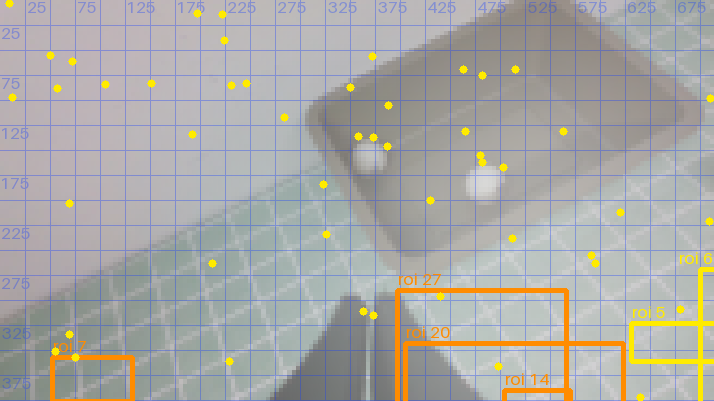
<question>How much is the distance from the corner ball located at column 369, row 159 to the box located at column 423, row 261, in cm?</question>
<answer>Approx. 16.9cm</answer>
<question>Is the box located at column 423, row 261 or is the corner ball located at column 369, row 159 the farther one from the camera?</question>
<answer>The corner ball</answer>
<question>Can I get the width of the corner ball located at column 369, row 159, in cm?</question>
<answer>Approx. 4.0cm</answer>
